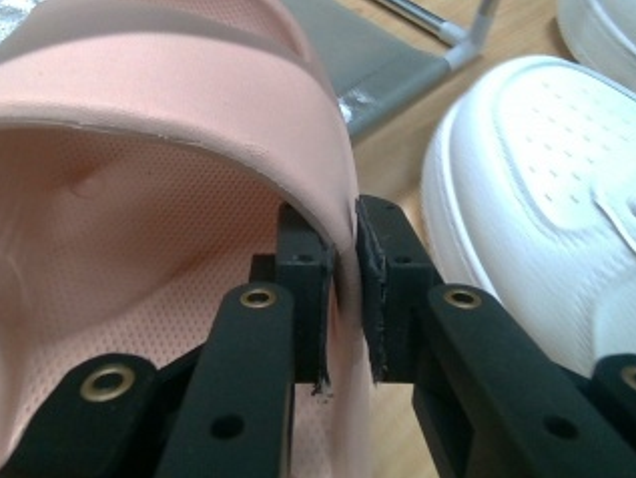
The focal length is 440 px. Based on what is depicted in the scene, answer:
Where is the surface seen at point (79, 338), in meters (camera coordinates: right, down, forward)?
(-0.078, 0.033, 0.141)

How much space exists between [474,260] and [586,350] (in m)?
0.05

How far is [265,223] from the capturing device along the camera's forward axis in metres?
0.15

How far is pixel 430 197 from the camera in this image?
18.8cm

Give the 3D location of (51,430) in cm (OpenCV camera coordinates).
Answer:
(-3.1, 2.3, 5.0)

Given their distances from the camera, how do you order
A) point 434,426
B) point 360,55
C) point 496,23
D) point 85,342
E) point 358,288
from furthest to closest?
point 496,23
point 360,55
point 85,342
point 358,288
point 434,426

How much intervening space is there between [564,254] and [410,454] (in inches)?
3.37

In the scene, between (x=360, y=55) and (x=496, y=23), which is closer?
(x=360, y=55)

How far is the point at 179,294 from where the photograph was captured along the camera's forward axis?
6.10 inches

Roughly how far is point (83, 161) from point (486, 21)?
0.23 meters

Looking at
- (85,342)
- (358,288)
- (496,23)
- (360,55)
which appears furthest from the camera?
(496,23)

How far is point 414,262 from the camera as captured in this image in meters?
0.08

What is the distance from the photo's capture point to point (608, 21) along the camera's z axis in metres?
0.24

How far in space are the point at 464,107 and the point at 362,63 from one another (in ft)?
0.32

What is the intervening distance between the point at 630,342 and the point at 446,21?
22.0cm

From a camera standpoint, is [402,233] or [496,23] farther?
[496,23]

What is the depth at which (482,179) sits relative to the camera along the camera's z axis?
0.522ft

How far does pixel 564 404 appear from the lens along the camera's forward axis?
0.05 meters

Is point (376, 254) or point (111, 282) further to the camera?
point (111, 282)

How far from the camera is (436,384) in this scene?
7.4 cm

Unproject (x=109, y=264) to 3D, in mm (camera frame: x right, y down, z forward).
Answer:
(-73, 9, 150)

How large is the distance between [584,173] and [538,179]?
0.01m

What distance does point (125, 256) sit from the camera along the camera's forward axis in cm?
15.2
